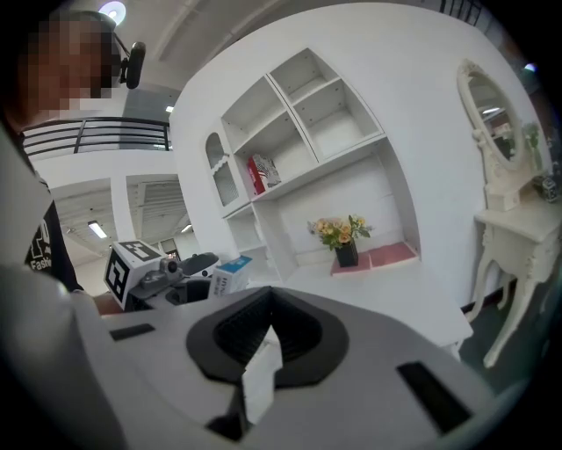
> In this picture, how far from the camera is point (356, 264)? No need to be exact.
57 cm
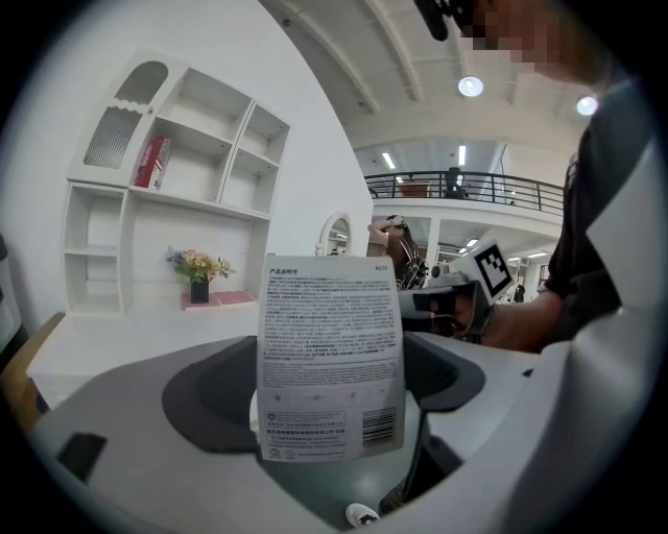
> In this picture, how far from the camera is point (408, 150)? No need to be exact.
432 cm
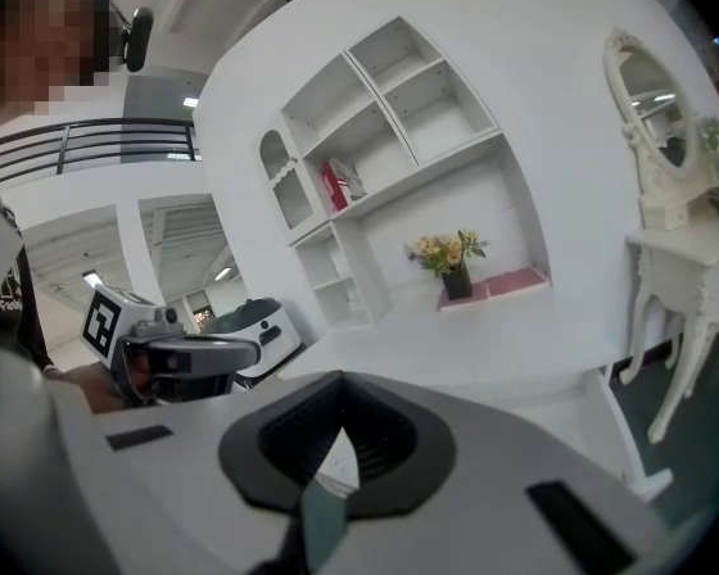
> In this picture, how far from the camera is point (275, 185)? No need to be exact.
85 cm
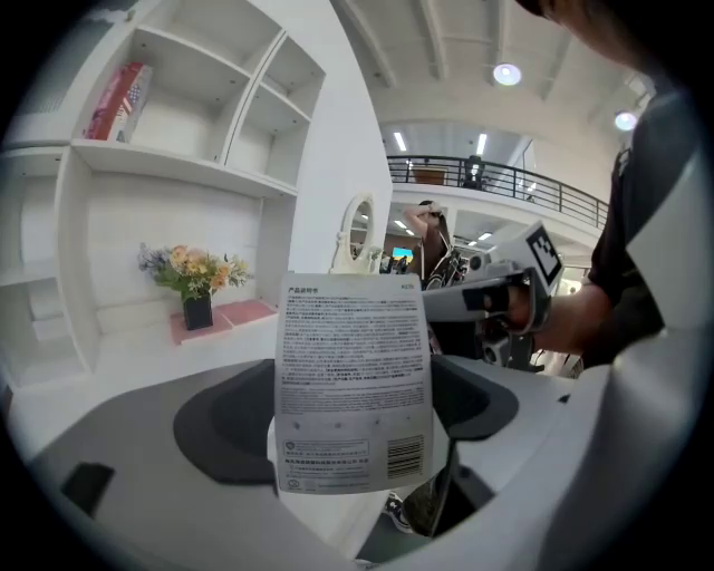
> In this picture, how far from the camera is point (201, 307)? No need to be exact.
42 cm
